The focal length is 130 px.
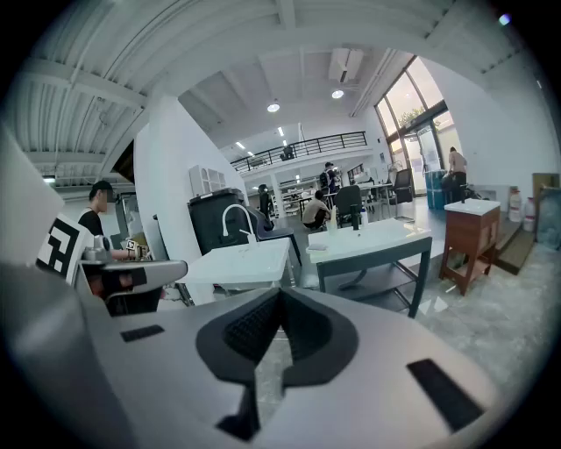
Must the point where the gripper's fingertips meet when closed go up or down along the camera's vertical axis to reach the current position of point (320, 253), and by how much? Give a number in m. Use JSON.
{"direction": "down", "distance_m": 0.106}

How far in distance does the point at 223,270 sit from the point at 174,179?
1.053m

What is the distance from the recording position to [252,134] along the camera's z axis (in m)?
5.137

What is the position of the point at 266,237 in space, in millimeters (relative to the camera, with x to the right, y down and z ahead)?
(-144, 174, 1408)

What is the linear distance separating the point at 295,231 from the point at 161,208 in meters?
2.542

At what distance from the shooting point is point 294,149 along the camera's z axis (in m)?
5.432

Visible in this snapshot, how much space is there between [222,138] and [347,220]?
598.6 centimetres

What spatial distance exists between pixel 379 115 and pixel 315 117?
270.0 centimetres

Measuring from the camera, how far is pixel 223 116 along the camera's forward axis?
13.974ft

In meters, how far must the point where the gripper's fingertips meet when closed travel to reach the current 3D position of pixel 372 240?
0.693

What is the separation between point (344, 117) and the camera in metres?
4.643

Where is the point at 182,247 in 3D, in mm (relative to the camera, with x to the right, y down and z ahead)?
(-924, 253, 1074)

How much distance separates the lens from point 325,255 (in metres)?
0.586

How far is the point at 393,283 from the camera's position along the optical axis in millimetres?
674

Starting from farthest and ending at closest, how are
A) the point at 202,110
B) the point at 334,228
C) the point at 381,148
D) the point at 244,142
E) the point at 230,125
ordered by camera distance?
the point at 244,142 → the point at 230,125 → the point at 381,148 → the point at 202,110 → the point at 334,228

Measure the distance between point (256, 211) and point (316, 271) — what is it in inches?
37.76

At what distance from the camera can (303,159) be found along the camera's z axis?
5.329 meters

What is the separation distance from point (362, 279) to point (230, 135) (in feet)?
21.735

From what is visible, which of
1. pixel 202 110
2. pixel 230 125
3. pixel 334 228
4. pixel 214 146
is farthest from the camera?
pixel 230 125

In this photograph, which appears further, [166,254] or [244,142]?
[244,142]

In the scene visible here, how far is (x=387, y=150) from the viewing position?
3.989 meters

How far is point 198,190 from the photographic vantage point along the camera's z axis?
220.8cm

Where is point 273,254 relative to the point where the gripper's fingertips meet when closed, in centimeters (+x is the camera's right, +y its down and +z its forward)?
(-3.4, 13.8, 62.6)

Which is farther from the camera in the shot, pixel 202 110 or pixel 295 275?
pixel 202 110

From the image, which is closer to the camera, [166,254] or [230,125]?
[166,254]

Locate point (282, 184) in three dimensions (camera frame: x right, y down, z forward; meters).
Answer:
(0.115, -1.708, 6.043)

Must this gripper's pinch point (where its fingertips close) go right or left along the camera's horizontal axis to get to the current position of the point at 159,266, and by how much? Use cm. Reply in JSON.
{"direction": "left", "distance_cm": 13.2}
